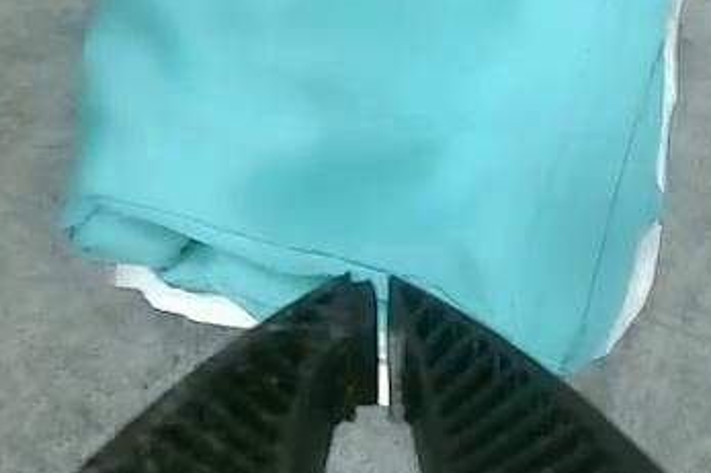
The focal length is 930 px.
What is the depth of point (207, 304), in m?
0.256
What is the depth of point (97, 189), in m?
0.223
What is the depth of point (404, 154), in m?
0.258
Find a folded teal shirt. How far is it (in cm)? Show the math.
Location: (361, 48)
Edge pixels: (90, 22), (666, 128)
Size in the image = sqrt((666 - 90)^2 + (128 - 22)^2) = 586 px
Actual size: about 16.9 cm
Depth = focal length * actual size / size in the image = 930 * 16.9 / 586 = 26.8 cm
